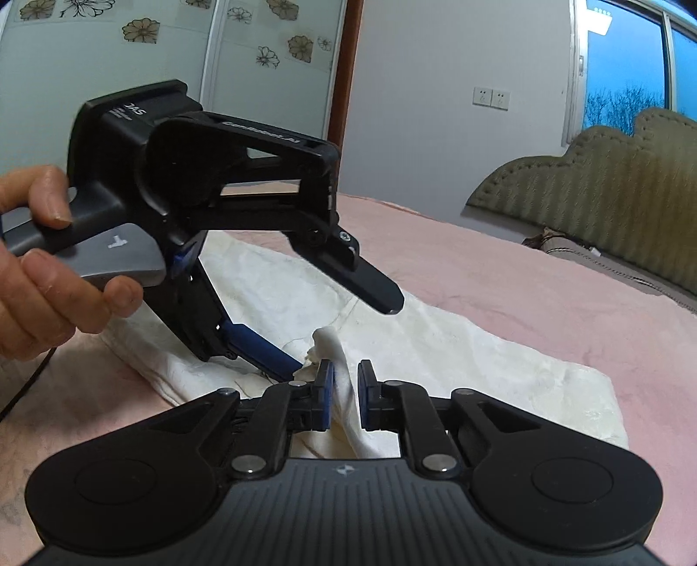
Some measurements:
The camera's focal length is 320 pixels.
| pixel [407, 201] distance to camera | 1.566 meters |
| pixel [414, 155] distance to camera | 1.459 meters |
| pixel [311, 253] distance to camera | 0.150 meters |
| pixel [414, 180] distance to camera | 1.508 meters |
| pixel [519, 145] distance to camera | 1.177 meters |
